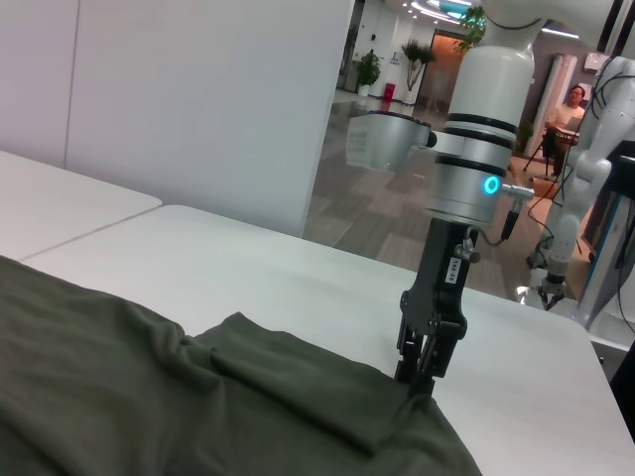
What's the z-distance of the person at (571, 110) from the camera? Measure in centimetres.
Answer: 589.5 cm
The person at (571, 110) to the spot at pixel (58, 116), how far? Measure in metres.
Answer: 5.851 m
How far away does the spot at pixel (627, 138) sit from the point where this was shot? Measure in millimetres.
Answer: 1847 mm
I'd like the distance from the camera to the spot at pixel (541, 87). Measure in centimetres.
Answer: 655.8 cm
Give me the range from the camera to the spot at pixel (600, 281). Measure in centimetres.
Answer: 211.8 cm
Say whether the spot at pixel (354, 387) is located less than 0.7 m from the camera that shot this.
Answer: yes
